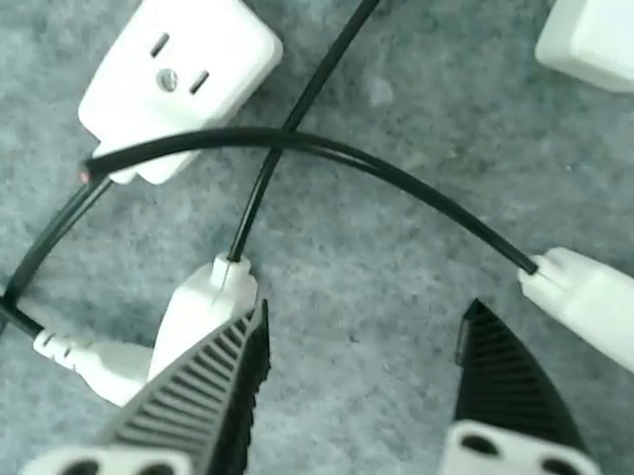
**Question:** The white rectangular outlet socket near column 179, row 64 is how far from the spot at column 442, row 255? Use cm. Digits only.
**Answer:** 9.6

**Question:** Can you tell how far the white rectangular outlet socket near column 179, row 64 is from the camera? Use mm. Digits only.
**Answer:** 111

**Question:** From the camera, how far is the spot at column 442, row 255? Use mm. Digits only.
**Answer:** 145

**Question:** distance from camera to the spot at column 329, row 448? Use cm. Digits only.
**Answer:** 16.6

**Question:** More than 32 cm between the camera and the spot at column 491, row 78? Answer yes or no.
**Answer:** no

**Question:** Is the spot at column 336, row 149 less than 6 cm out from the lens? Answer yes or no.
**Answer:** no

